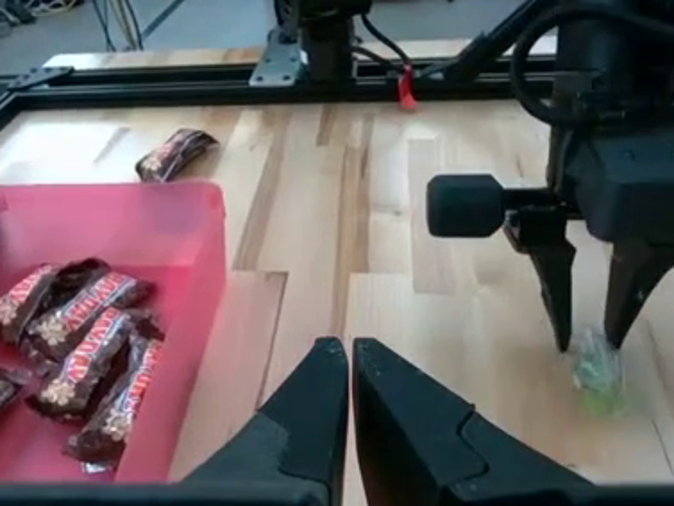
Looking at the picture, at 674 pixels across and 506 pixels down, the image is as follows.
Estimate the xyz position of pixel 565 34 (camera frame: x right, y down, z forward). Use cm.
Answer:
(11.4, -10.9, 29.8)

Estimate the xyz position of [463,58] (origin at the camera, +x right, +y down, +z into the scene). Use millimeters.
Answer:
(130, -201, 611)

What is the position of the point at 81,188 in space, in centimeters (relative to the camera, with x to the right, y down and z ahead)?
(-18.1, -4.5, 39.7)

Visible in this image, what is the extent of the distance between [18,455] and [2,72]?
3.671m

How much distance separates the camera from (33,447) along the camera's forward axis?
306 millimetres

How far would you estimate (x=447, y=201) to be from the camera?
31.2cm

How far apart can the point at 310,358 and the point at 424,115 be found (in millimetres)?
542

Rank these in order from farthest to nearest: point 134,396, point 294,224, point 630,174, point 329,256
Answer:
point 294,224 → point 329,256 → point 134,396 → point 630,174

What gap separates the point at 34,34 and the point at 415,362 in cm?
430.9

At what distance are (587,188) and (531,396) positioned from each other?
0.123 metres

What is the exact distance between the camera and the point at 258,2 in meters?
3.829

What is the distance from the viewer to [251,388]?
33.7 cm

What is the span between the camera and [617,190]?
24.5cm

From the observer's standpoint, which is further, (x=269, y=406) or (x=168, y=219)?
(x=168, y=219)

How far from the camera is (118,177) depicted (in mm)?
535

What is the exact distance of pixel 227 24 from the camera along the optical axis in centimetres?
352.2

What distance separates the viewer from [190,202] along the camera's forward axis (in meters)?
0.398

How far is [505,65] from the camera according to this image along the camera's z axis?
2.123ft

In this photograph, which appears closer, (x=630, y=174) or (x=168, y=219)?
(x=630, y=174)

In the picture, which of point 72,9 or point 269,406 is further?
point 72,9

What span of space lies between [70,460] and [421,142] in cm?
40.6

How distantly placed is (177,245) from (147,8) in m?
3.978

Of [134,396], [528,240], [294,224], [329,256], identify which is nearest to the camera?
[134,396]
